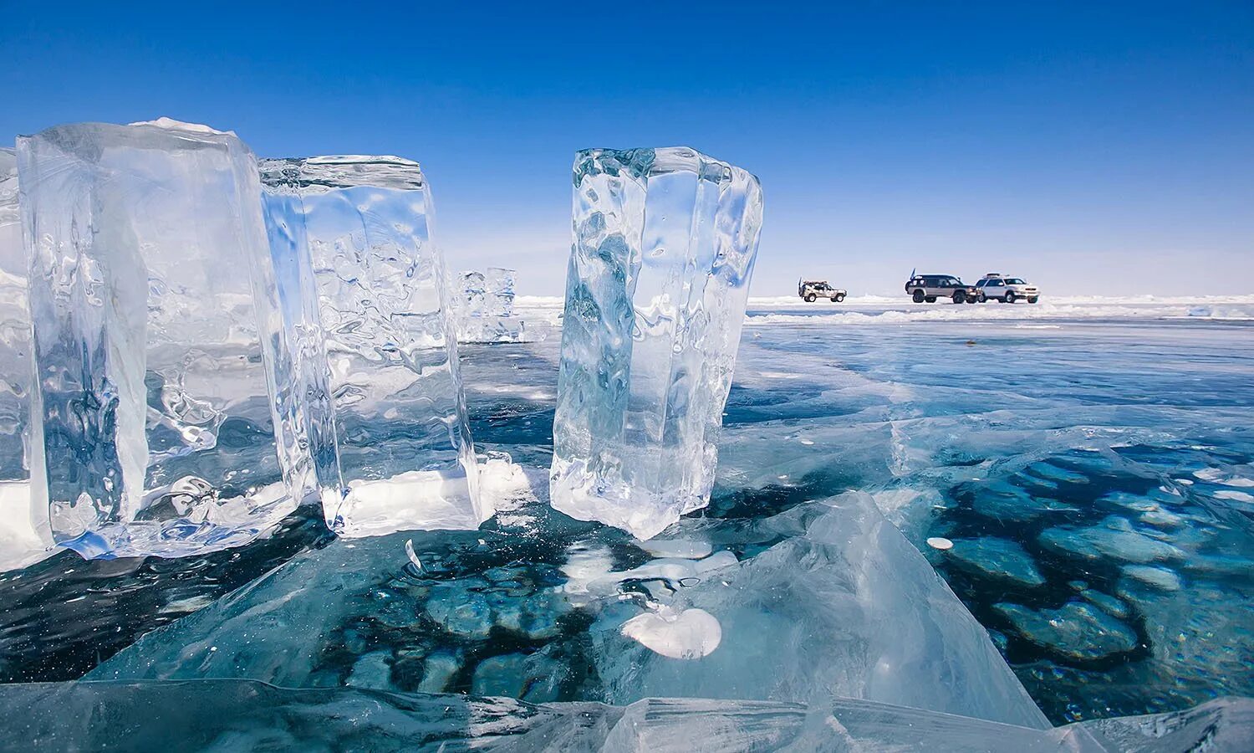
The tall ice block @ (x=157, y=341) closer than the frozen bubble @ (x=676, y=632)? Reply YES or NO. NO
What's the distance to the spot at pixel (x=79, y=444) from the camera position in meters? 1.15 m
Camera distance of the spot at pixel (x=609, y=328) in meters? 1.43 m
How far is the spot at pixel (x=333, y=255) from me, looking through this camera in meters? 1.26 m
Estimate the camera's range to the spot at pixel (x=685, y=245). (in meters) 1.36 m
